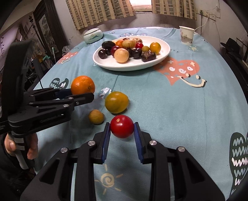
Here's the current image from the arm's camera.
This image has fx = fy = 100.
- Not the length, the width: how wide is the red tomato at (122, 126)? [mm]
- 28 mm
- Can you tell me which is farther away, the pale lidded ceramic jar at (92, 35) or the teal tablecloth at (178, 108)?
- The pale lidded ceramic jar
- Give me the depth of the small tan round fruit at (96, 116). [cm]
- 16.2 cm
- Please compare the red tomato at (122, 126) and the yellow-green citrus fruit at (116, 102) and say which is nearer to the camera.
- The red tomato
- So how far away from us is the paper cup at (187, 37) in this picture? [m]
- 0.262 m
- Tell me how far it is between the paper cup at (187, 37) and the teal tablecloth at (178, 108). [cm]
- 34.6 cm
